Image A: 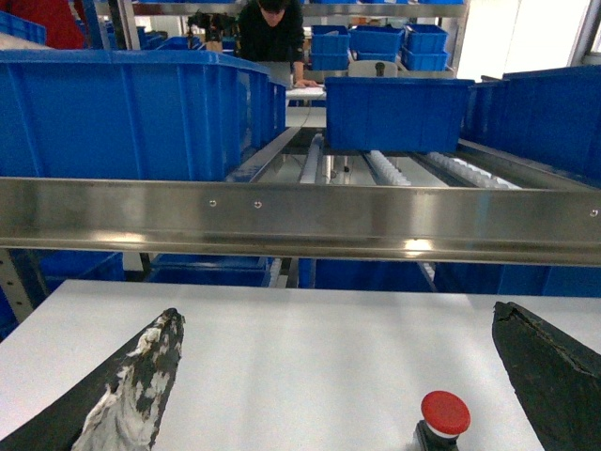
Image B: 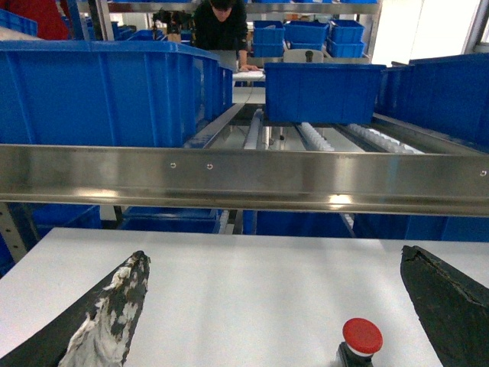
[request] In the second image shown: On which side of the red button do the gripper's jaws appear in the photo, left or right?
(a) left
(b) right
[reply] (a)
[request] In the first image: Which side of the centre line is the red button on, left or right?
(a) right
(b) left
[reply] (a)
